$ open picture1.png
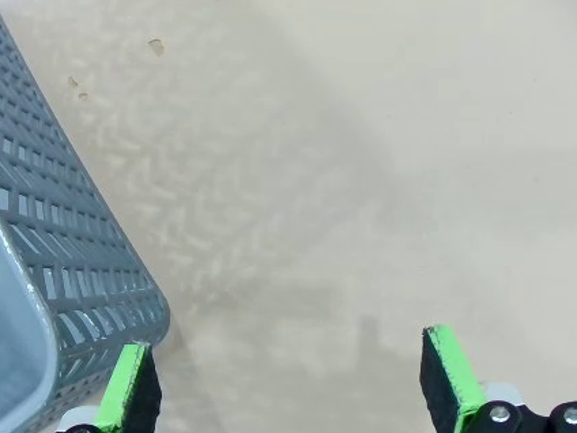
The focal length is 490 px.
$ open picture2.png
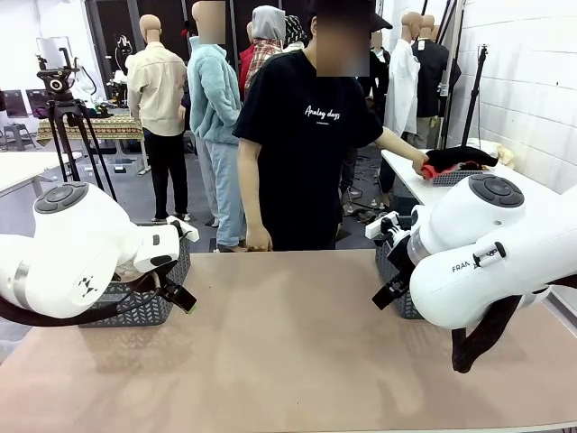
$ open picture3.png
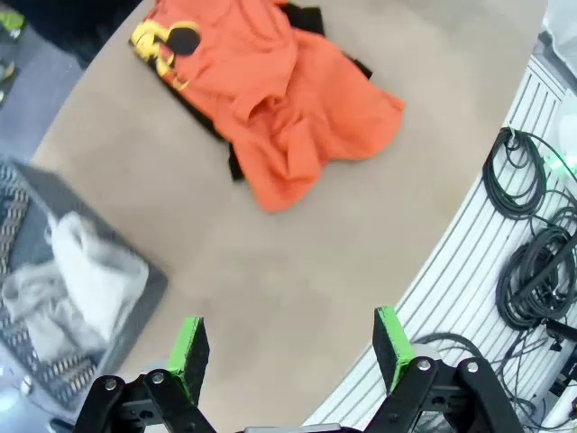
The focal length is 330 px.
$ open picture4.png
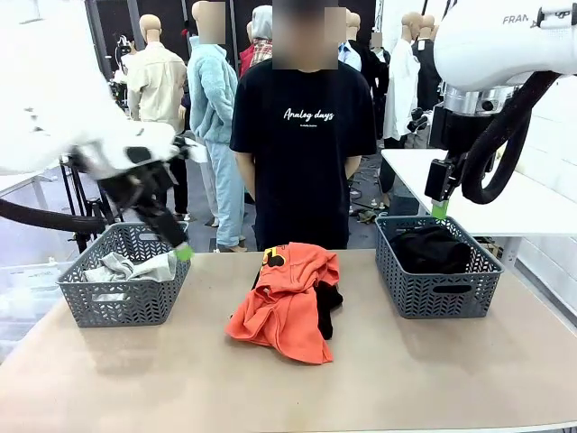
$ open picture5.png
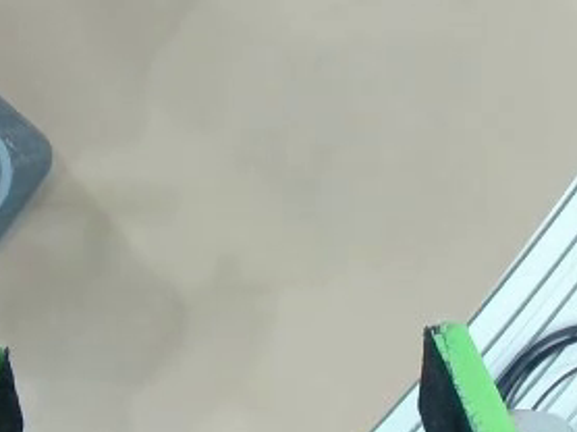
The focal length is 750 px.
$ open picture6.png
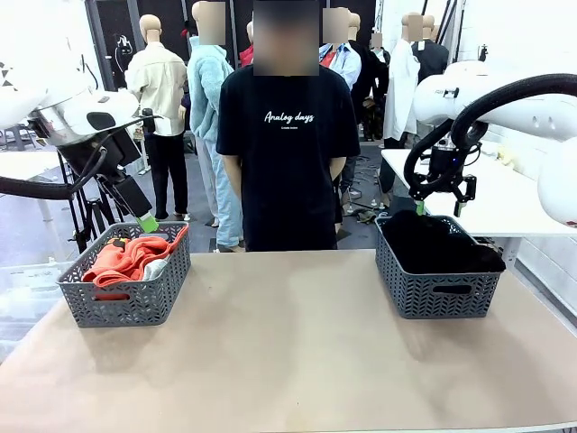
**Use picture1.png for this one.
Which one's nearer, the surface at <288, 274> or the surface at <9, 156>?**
The surface at <9, 156>.

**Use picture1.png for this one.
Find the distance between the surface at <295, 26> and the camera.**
26.5 centimeters.

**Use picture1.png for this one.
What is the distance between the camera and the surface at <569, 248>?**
23.4 centimeters.

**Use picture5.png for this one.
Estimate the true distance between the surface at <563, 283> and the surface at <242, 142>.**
34.4 centimeters.

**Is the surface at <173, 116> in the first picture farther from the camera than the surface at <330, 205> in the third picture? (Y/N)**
N.

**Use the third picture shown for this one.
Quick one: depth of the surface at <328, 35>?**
41.5 centimeters.

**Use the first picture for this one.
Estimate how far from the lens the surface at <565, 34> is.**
24.5 centimeters.

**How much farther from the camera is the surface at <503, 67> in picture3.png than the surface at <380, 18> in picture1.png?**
14.9 centimeters.

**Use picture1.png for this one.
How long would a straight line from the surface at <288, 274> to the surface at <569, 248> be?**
15.2 centimeters.

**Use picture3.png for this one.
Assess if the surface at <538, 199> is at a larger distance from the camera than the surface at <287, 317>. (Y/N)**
Y.

